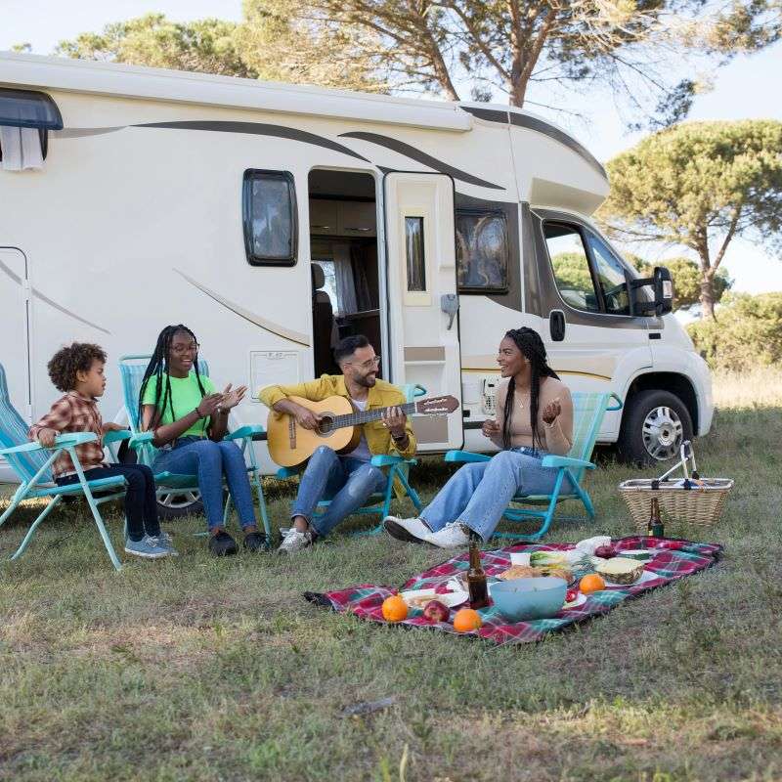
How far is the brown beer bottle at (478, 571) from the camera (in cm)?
351.0
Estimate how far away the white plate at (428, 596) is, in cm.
364.0
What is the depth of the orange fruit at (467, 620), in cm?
325.8
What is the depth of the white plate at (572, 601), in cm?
350.0
